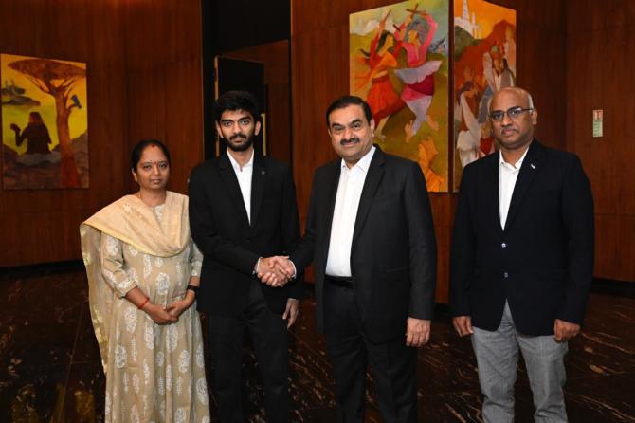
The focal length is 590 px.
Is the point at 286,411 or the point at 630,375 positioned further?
the point at 630,375

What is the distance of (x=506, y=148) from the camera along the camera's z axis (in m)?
2.42

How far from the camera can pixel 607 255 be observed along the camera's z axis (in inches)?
299

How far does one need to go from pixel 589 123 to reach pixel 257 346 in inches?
254

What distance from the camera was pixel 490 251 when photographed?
2.43 metres

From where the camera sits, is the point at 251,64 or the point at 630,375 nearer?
the point at 630,375

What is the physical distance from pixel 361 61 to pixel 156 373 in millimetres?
4506

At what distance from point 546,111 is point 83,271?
7157 millimetres

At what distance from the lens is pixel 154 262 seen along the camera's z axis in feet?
9.46

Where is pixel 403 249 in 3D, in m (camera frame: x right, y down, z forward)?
(0.36, 0.16, 2.45)

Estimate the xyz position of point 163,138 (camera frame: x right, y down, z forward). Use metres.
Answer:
(-2.57, -1.21, 9.88)

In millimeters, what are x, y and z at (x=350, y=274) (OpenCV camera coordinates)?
(138, 266, 2496)

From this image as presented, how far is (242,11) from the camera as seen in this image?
27.8 ft

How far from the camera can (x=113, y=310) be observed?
116 inches

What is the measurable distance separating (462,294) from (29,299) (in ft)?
20.0

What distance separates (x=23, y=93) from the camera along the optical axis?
9.27 meters

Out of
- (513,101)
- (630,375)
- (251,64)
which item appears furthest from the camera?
(251,64)

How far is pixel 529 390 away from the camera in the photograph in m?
3.73

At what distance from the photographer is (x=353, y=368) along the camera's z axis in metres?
2.59

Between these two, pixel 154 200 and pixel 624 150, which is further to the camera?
pixel 624 150

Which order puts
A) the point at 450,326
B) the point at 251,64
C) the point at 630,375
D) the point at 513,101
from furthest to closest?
the point at 251,64, the point at 450,326, the point at 630,375, the point at 513,101

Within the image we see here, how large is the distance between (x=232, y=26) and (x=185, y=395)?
268 inches

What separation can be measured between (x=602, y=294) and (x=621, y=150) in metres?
1.86
